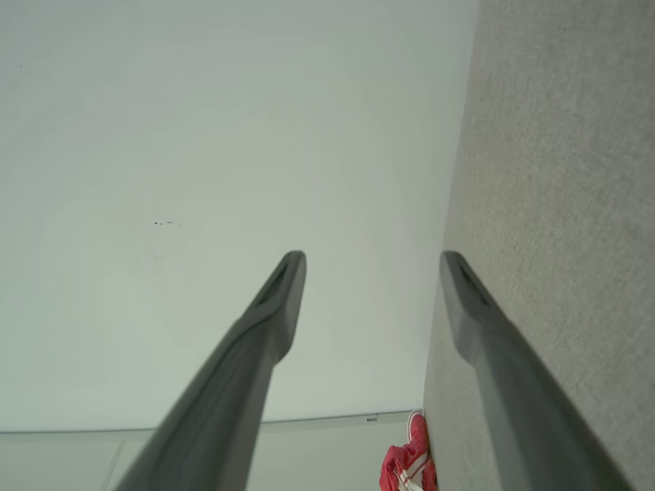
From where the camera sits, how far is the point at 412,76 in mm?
500

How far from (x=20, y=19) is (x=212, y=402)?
27.66 inches

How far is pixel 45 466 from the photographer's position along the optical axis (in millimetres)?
871

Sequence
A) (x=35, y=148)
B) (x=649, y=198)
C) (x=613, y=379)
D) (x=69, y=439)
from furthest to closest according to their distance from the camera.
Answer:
(x=69, y=439)
(x=35, y=148)
(x=613, y=379)
(x=649, y=198)

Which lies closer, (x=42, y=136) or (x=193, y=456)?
(x=193, y=456)

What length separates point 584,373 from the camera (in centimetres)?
14.5

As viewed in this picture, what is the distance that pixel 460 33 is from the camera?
0.464 m

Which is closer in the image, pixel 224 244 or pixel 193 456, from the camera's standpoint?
pixel 193 456

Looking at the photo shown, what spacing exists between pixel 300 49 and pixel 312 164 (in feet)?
0.575

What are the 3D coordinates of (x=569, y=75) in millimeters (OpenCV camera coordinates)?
(117, -83, 146)

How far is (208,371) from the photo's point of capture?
0.235 ft

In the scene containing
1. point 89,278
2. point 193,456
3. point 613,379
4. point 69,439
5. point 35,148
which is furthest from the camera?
point 69,439

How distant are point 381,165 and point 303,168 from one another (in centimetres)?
13.8

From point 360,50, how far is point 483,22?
0.915 feet

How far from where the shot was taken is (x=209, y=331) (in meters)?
0.810

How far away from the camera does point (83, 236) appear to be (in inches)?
27.11

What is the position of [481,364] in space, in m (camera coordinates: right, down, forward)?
(0.035, 0.028, 0.073)

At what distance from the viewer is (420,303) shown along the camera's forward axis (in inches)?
29.21

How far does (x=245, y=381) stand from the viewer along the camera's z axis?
0.234ft

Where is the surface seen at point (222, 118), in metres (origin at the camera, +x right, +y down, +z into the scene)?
(-0.169, -0.207, 0.559)

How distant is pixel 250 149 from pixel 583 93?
0.517m

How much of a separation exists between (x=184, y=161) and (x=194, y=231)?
13.8cm
